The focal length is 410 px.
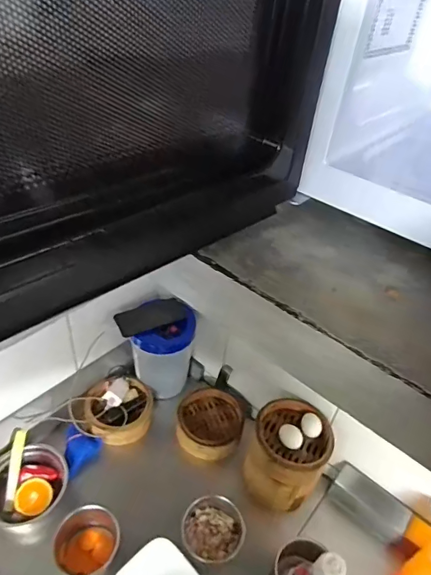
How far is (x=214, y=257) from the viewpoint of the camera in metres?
0.306

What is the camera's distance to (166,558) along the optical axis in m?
0.791

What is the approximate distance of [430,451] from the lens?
0.756 ft

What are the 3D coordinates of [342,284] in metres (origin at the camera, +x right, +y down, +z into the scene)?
(0.092, -0.002, 0.296)

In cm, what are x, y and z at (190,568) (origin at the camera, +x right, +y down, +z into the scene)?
(-4.8, 53.6, 77.9)

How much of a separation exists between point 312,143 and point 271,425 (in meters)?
0.708

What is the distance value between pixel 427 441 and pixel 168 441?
3.237 ft

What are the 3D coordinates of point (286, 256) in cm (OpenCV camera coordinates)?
(5.5, -2.4, 31.8)

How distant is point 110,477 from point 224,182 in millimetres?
1006

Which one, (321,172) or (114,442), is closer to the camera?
(321,172)

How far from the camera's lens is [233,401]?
1.075m

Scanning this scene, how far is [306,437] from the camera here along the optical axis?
0.876m

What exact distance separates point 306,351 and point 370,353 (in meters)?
0.038

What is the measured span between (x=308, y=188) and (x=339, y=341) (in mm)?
149

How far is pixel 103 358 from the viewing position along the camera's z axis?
113.1 cm

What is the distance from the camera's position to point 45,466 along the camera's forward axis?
92.6 cm

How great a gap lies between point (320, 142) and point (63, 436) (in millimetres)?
987

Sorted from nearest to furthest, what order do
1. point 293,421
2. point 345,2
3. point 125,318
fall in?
point 345,2, point 293,421, point 125,318

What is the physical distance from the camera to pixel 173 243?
264 millimetres

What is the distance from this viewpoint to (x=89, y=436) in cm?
99.2

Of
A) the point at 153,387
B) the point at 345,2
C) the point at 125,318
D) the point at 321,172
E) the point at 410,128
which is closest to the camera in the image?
the point at 345,2

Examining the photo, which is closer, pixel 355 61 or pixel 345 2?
pixel 345 2
